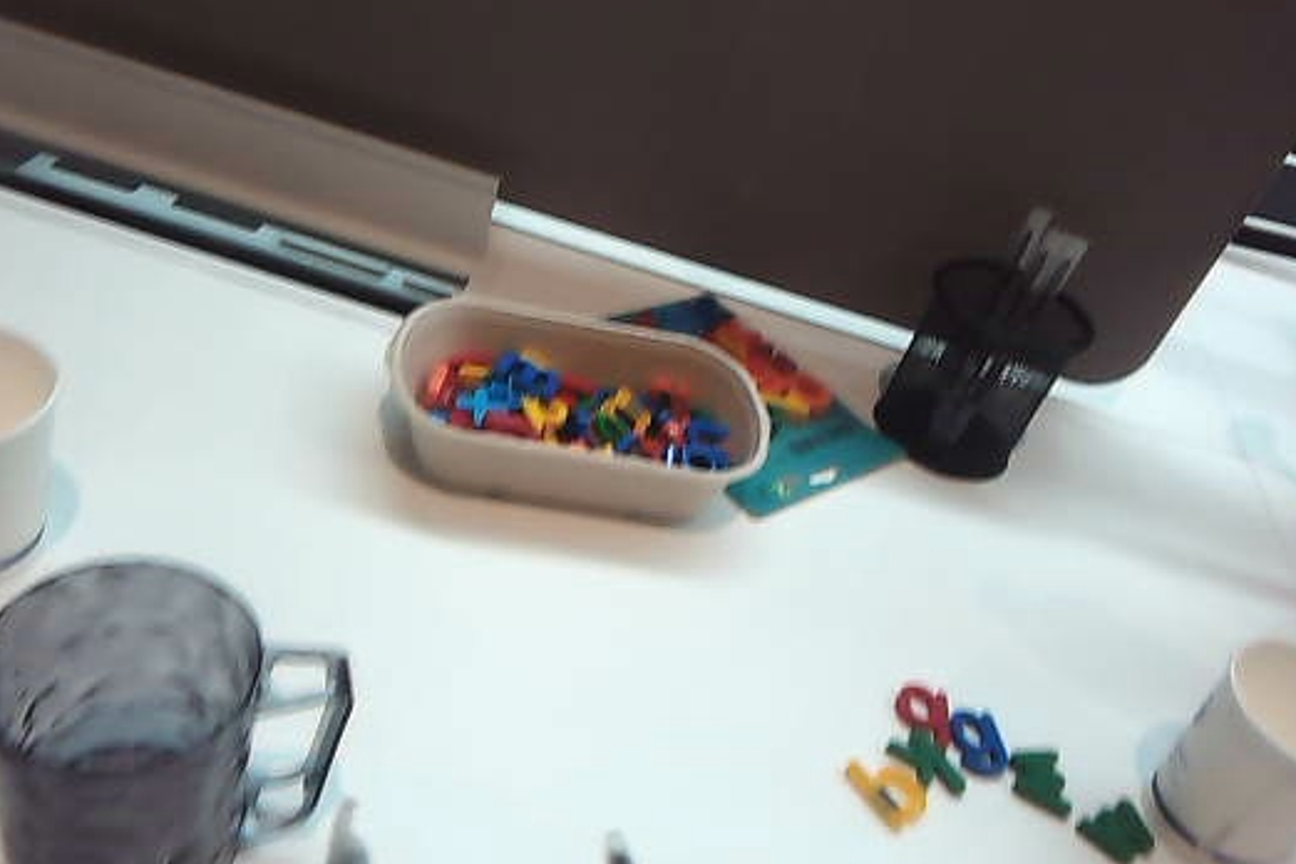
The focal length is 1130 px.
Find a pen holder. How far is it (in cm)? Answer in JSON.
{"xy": [981, 368], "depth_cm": 61.6}
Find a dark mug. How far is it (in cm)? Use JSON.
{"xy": [115, 741], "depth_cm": 39.2}
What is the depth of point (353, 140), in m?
0.691
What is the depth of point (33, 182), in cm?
66.8
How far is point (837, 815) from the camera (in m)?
0.451
